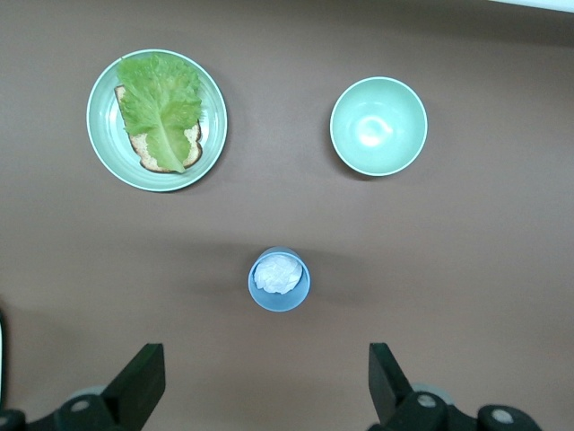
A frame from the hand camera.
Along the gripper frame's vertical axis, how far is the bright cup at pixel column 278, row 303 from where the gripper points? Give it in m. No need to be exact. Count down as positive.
+0.08
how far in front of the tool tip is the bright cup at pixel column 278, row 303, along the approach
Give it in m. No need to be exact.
0.31
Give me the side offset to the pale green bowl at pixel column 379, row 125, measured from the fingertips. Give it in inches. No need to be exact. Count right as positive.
+6
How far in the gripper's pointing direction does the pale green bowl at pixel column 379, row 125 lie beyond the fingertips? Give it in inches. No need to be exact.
15
